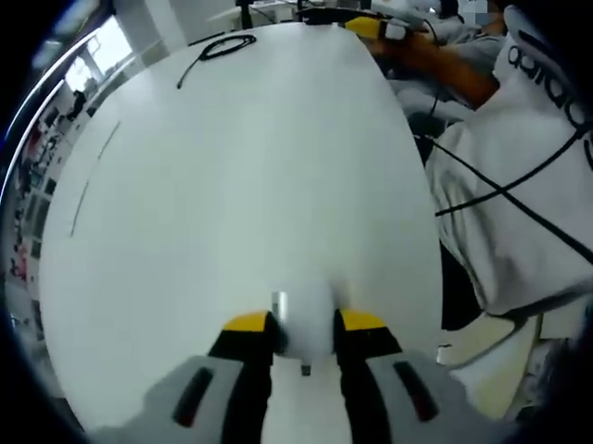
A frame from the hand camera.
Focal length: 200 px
What's the 3D distance the point at column 266, row 298 to the small white charger adapter at column 306, row 320, in cm? A rough figure will do. Tell me briefly. Answer: Best guess: 5 cm.
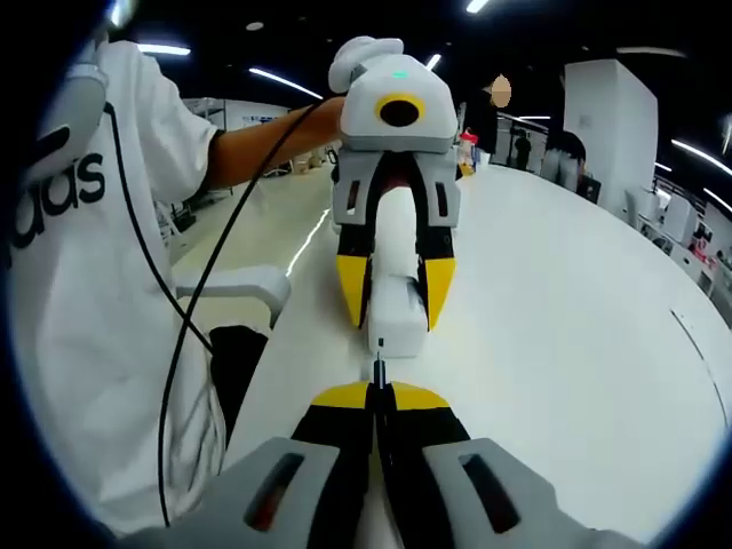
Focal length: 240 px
What's the 3D distance the point at column 392, row 207 to the plug at column 378, row 368, in cm? A rough figure will do. Tell me briefly. Answer: Best guess: 35 cm.
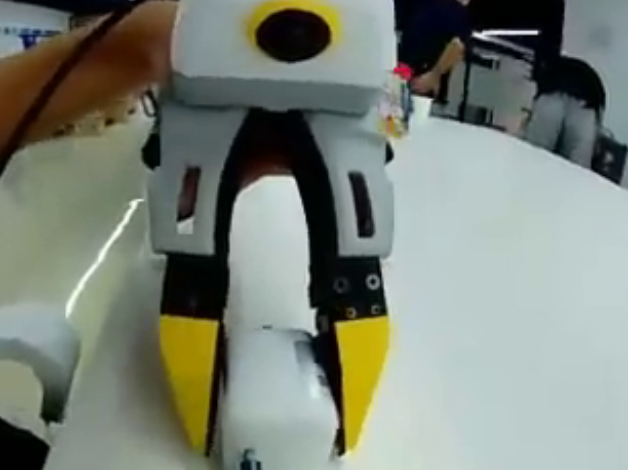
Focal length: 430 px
What's the 3D distance the point at column 179, row 148 to the point at column 341, row 81, in cm? A rough figure will do. Tell me briefly. Answer: Best guess: 6 cm.
